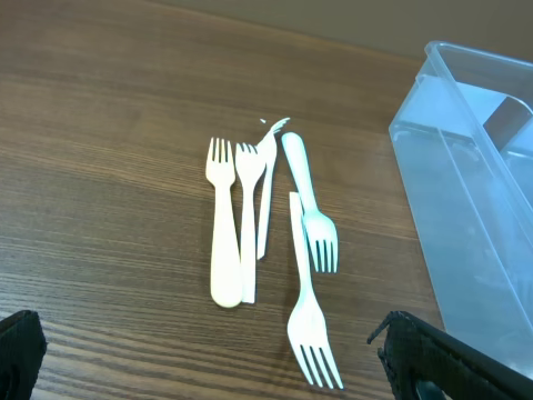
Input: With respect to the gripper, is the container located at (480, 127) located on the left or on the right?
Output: Right, no doubt.
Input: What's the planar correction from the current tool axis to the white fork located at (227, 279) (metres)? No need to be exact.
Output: It's 0.01 metres right and 0.08 metres down.
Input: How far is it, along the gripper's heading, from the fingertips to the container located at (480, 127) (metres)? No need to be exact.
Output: 0.18 metres ahead.
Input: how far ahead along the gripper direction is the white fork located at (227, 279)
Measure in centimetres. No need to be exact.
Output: About 13 centimetres.
